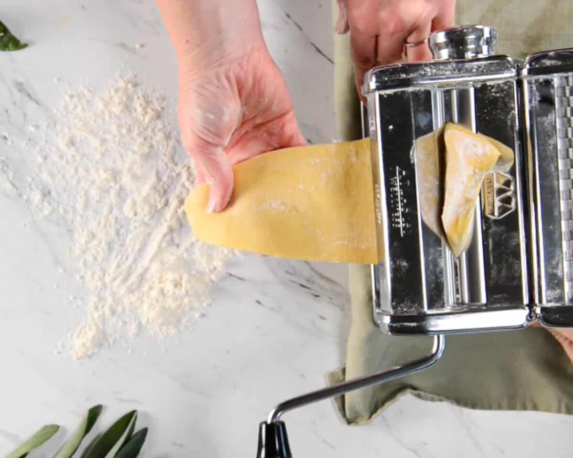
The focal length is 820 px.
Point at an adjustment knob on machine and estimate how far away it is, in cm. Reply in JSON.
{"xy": [463, 43], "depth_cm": 59.8}
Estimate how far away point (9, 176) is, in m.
0.784
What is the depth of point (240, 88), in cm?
72.9
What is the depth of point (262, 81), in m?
0.742
